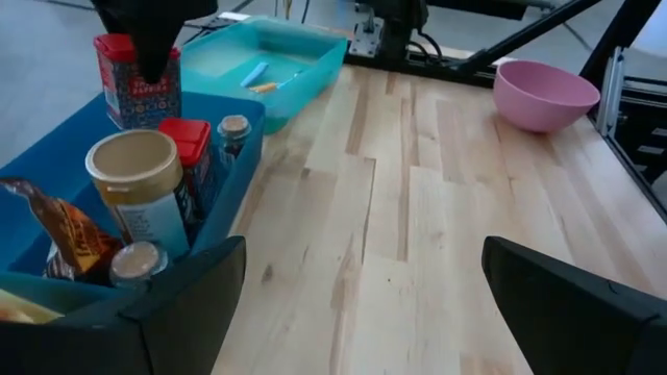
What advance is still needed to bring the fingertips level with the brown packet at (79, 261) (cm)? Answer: around 10.0 cm
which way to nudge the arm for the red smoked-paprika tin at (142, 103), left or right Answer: left
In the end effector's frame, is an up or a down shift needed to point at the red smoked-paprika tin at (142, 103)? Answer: up
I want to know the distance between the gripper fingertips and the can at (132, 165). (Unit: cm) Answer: around 20.6 cm
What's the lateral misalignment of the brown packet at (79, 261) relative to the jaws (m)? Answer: left: 0.185 m
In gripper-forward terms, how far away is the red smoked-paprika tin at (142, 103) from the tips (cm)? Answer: around 23.0 cm
